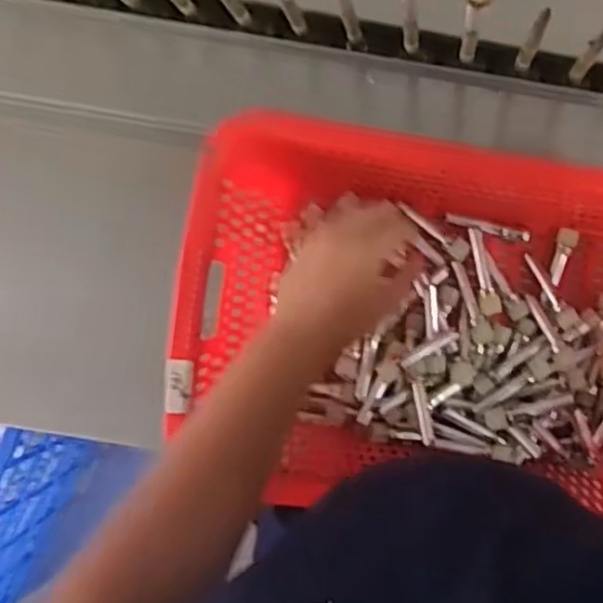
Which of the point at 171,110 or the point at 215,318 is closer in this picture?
the point at 215,318

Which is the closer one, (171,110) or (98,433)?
(171,110)

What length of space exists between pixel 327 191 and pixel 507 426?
325mm

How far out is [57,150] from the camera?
3.101ft

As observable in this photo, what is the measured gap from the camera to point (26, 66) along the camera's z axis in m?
0.912

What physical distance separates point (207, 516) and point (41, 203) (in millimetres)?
616

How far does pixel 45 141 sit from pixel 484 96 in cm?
54.1

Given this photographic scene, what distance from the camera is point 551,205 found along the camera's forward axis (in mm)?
724

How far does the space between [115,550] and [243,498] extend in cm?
8.1

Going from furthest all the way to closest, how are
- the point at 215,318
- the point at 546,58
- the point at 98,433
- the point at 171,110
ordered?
the point at 98,433 → the point at 171,110 → the point at 215,318 → the point at 546,58

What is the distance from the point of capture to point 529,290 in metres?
0.756

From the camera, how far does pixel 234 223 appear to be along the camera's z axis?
27.69 inches

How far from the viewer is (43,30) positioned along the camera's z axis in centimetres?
89.5

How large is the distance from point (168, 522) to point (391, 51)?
0.445 m

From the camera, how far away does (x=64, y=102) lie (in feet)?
3.049

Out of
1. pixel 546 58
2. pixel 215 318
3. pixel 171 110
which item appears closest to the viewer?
pixel 546 58

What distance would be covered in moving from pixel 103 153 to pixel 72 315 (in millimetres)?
222

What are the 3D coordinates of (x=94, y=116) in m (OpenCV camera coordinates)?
(-0.246, -0.231, 0.948)

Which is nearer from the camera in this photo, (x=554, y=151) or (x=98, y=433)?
(x=554, y=151)

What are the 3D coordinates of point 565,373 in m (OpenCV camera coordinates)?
(0.293, 0.079, 0.725)

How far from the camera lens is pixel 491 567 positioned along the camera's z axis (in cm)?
30.0

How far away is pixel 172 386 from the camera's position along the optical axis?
2.202ft

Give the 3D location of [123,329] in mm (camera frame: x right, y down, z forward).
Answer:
(-239, 41, 1059)
